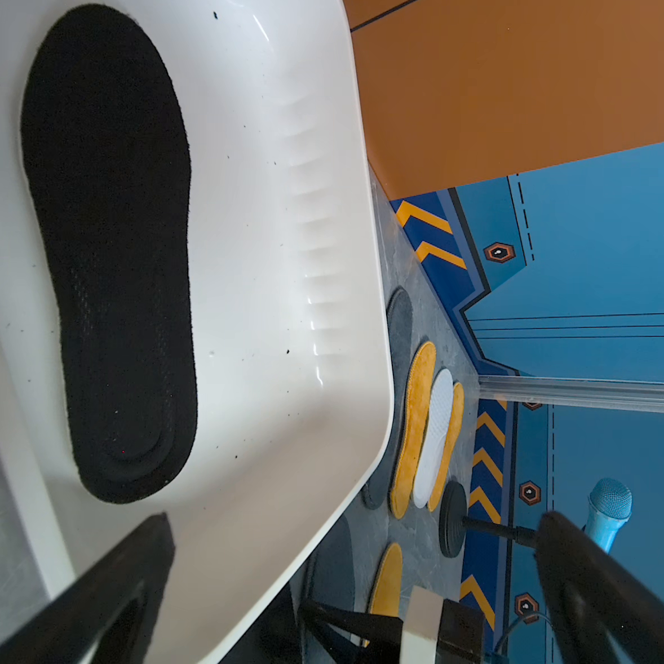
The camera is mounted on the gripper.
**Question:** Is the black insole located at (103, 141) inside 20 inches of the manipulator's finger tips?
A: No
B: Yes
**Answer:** B

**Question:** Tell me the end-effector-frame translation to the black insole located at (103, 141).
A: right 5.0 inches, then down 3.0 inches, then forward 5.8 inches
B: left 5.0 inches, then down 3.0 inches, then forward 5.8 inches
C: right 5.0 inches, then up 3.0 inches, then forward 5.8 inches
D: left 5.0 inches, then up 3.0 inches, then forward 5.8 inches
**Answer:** D

